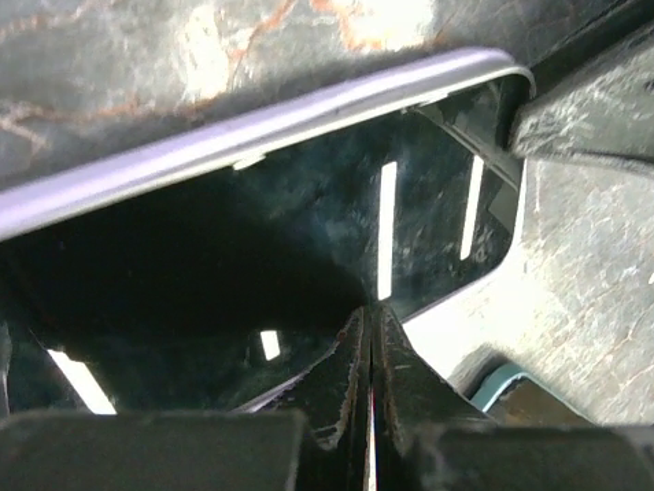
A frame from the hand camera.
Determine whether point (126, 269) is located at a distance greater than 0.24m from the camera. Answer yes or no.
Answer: No
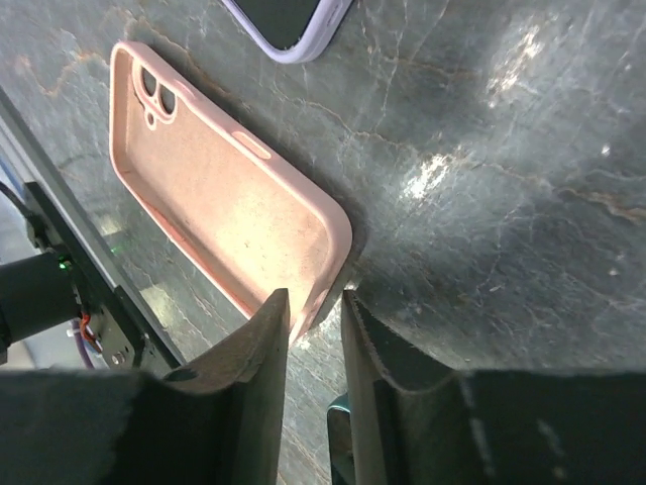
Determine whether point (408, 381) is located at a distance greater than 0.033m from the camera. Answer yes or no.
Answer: Yes
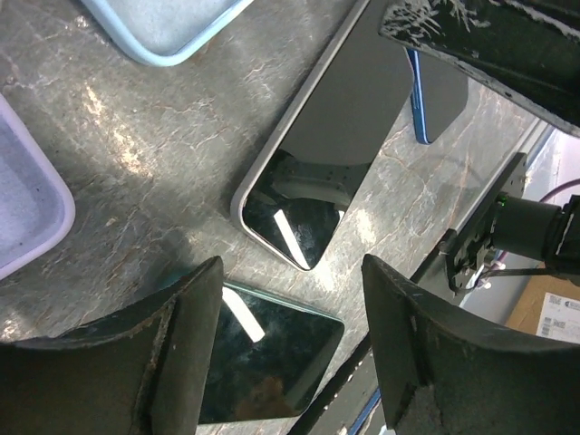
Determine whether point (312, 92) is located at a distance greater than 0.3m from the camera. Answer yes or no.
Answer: No
